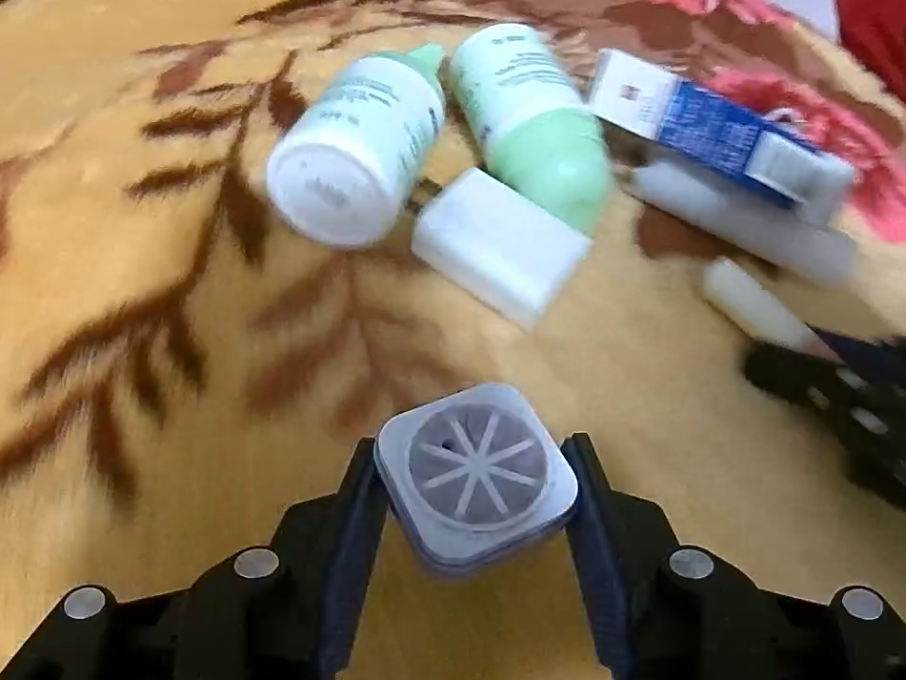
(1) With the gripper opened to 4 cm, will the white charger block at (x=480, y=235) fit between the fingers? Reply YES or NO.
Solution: NO
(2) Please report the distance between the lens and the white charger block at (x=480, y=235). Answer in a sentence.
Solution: The camera is separated from the white charger block at (x=480, y=235) by 19.9 cm.
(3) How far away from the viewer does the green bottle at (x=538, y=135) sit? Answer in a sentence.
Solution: The green bottle at (x=538, y=135) has a depth from the camera of 21.1 cm.
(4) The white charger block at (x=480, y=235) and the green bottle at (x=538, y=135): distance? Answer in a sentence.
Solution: The straight-line distance between the white charger block at (x=480, y=235) and the green bottle at (x=538, y=135) is 4.7 cm.
